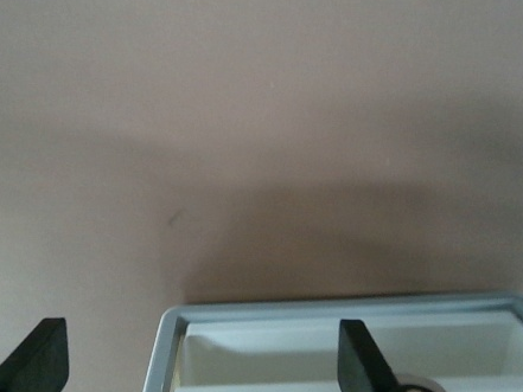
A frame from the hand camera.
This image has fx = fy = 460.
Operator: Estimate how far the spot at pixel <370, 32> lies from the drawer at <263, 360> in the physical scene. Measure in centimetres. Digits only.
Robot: 25.4
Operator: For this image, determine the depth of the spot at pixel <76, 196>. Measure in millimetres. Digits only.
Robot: 335
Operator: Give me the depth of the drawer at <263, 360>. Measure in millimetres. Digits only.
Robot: 367
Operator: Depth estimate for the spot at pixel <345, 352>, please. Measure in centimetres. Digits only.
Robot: 14.5
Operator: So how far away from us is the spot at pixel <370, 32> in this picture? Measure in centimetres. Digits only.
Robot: 28.8
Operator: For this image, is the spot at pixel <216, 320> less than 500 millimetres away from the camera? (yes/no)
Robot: Yes
